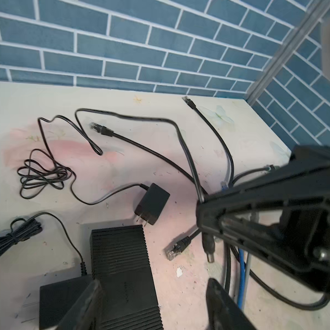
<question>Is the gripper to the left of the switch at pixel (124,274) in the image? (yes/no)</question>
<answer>No.</answer>
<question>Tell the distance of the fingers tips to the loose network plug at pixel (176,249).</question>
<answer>17.8 centimeters.</answer>
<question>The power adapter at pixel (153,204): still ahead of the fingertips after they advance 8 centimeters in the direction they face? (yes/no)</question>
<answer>Yes.</answer>
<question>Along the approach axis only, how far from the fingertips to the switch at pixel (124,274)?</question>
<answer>8.3 centimeters.</answer>
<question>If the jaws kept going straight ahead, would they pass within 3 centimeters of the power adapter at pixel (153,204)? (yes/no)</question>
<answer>No.</answer>
